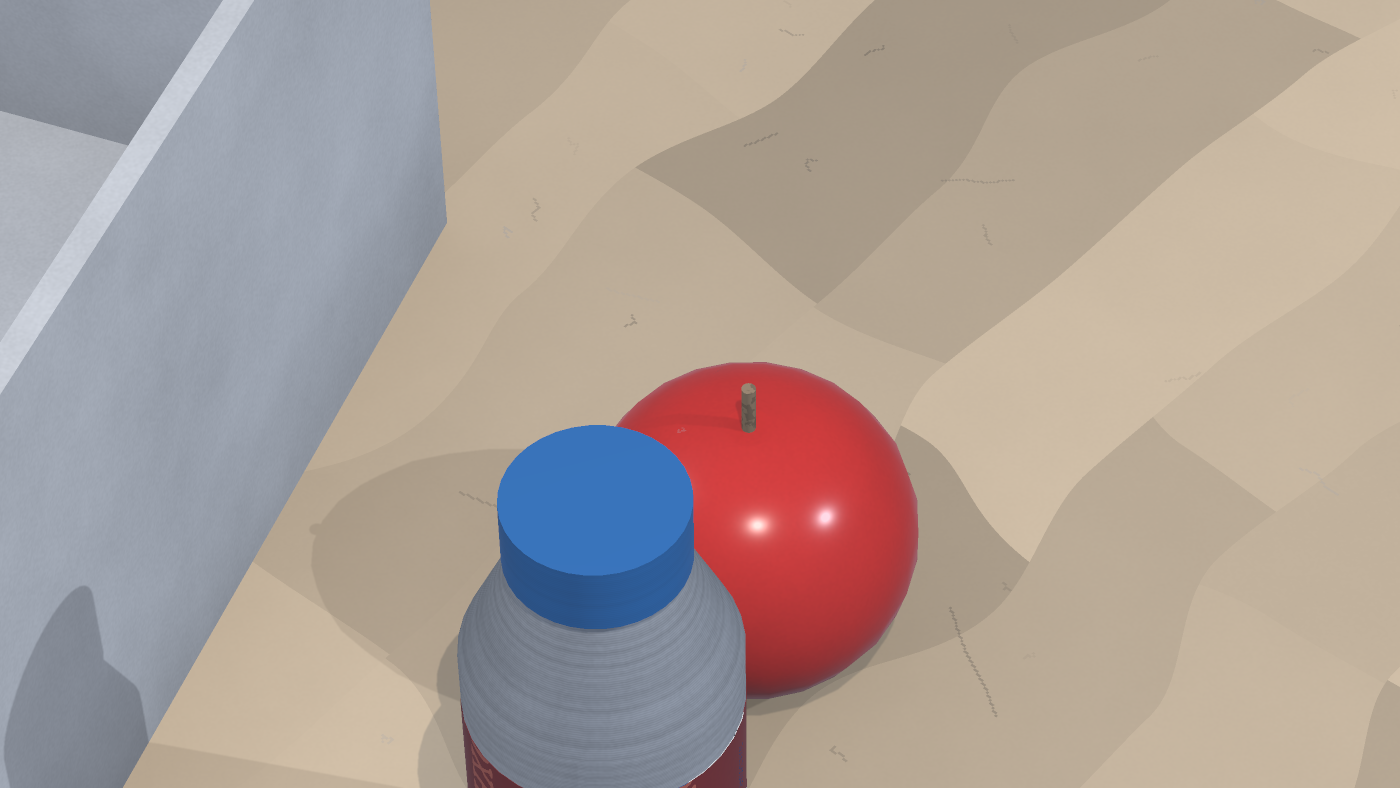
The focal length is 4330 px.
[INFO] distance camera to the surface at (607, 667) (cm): 66.6
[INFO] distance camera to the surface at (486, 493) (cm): 81.6
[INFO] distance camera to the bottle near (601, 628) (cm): 66.1
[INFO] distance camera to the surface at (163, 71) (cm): 85.3
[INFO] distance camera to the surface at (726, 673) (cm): 68.0
